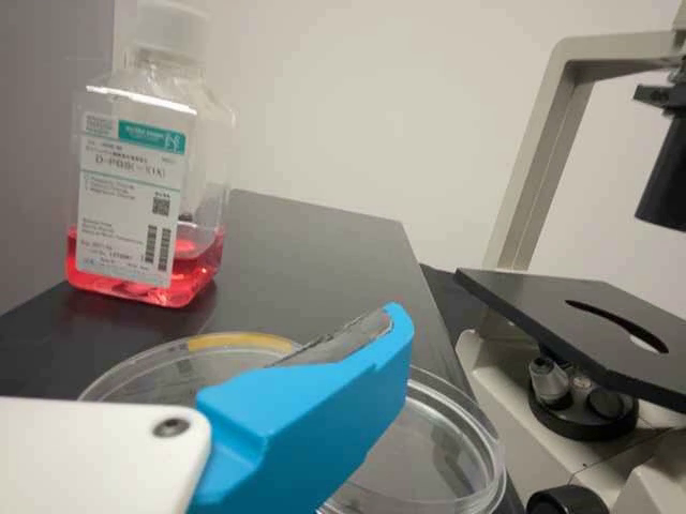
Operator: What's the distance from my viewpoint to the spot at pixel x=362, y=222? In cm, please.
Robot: 62.9
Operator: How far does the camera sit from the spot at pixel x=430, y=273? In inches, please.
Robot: 40.7
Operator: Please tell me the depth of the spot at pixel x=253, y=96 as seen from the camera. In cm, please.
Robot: 104.0
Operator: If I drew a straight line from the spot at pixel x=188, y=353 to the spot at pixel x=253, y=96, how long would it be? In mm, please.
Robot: 928
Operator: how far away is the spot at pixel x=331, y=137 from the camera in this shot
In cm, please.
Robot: 105.1
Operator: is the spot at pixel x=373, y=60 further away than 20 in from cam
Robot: yes
